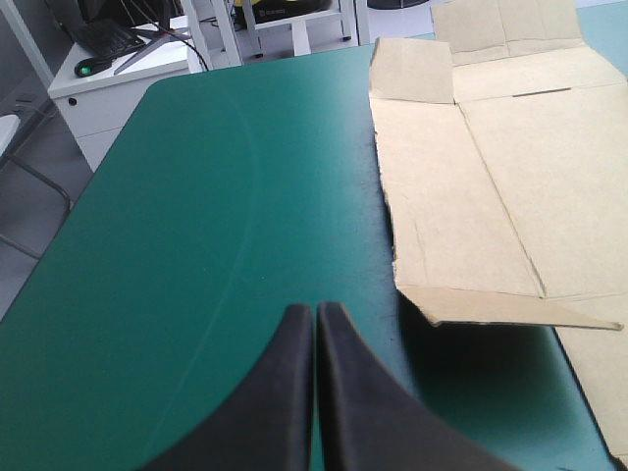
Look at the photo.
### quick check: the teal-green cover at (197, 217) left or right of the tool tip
To center on the teal-green cover at (197, 217), the arm must translate left.

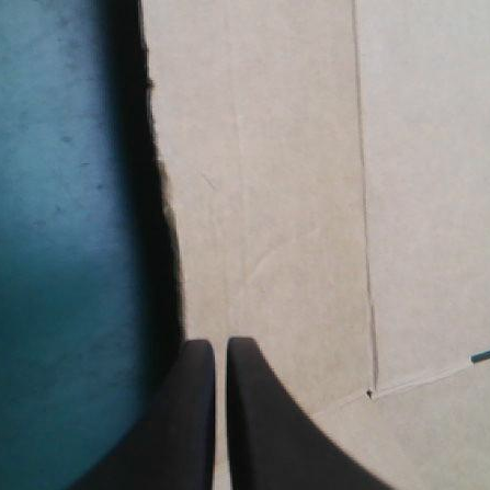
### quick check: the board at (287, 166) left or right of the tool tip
To center on the board at (287, 166), the arm must translate right.

